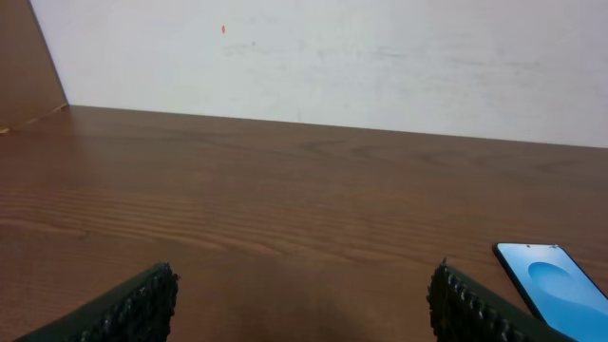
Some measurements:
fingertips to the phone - Right: 24.0 cm, down: 15.9 cm, forward: 12.9 cm
